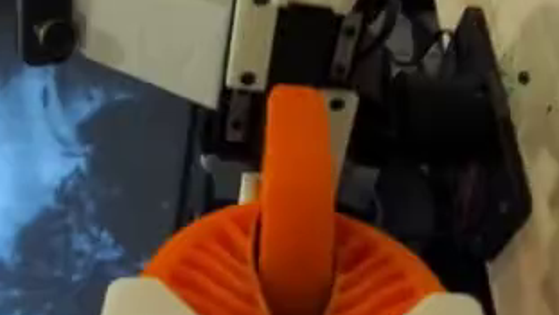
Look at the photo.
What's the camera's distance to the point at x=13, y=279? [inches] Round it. Approximately 88 in.
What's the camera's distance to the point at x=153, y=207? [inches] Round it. Approximately 98 in.
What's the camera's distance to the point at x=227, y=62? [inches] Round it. Approximately 13 in.
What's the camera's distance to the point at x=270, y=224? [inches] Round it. Approximately 5 in.
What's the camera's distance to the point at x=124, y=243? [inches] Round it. Approximately 94 in.
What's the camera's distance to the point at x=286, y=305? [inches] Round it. Approximately 5 in.
